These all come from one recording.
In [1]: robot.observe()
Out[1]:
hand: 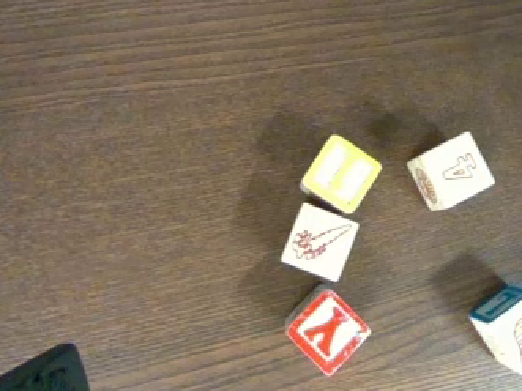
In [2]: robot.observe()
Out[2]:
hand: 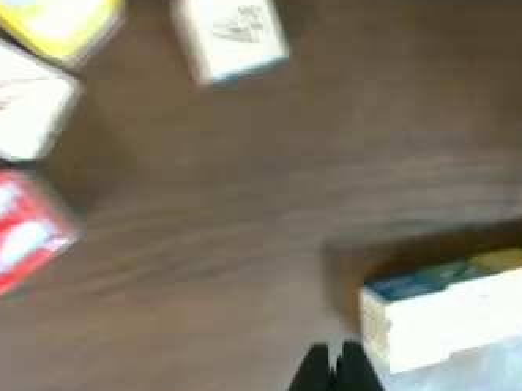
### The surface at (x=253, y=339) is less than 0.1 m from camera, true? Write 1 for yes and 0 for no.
0

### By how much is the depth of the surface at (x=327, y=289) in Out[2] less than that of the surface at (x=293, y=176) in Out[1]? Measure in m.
0.049 m

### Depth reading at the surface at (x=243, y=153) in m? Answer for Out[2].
~0.219 m

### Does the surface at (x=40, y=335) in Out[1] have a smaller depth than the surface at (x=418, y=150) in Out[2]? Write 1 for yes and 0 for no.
0

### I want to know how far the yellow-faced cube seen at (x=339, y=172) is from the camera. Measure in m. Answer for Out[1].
~0.249 m

